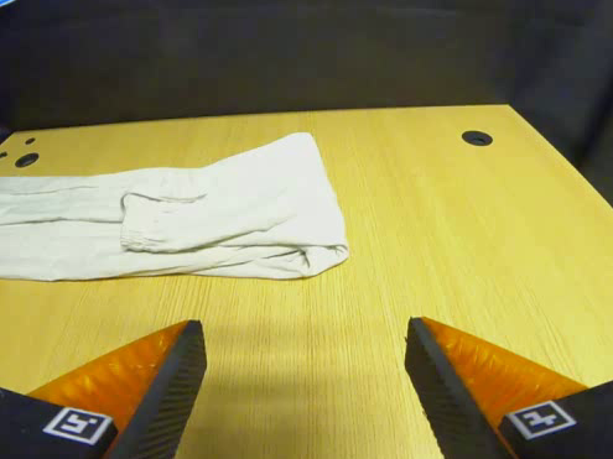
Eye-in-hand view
Q: Say whether the cream-white crumpled cotton trousers at [149, 222] sits closer to the lens than the surface at [356, 441] does.
A: No
Q: Camera-to-surface at [256, 431] range, in cm? Leave out the unit.
A: 30.4
Q: Estimate how far the pale wooden table at [495, 259] lies from the cream-white crumpled cotton trousers at [149, 222] in the physical scene. Measure in cm. Leave out the unit.
A: 43.4
Q: How far away from the viewer does the pale wooden table at [495, 259] sit, in cm? Leave out the unit.
A: 44.2
Q: Please determine whether the surface at [52, 396] is closer to the camera than the surface at [110, 158].
A: Yes
Q: please estimate depth for the surface at [43, 82]
Measure in cm. Leave out the unit.
A: 60.4
Q: Work out how far the surface at [348, 167] is from the camera's viewpoint. Measure in cm. Leave out the unit.
A: 59.6
